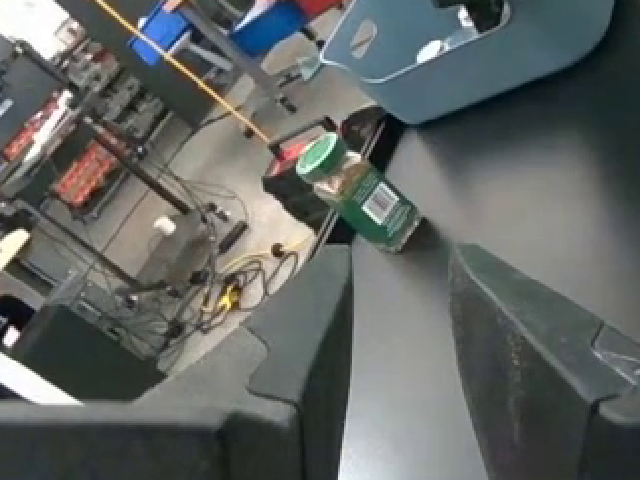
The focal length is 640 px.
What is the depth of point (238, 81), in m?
4.815
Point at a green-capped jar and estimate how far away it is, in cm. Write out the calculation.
Location: (344, 178)
Endpoints: (310, 144), (406, 240)
Span in the image = √((406 − 310)² + (240 − 144)²) = 136 px
Real span ≈ 11.5 cm
Depth = focal length × real span ÷ span in the image = 640 × 11.5 ÷ 136 = 54.1 cm
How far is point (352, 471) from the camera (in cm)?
40.1
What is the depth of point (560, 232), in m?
0.422
